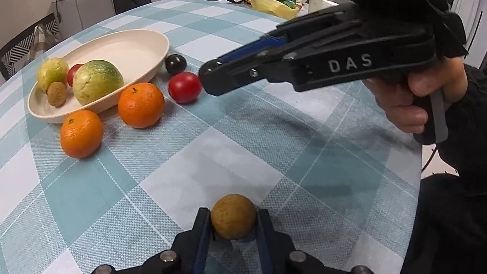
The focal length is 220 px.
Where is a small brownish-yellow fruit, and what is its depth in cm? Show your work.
Position in the image: (234, 214)
Edges: (210, 216), (255, 216)
Size in the image = 255 - 210 = 45 px
Physical size ≈ 2.4 cm
Depth = focal length · physical size / size in the image = 220 · 2.4 / 45 = 11.7 cm
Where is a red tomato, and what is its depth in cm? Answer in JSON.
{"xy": [185, 87], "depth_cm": 17.9}
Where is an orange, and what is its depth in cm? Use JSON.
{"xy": [81, 129], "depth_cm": 13.5}
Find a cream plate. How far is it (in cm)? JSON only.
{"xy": [138, 51], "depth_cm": 25.9}
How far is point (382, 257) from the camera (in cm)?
11.5
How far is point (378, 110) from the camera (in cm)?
21.3
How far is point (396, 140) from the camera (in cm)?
18.5
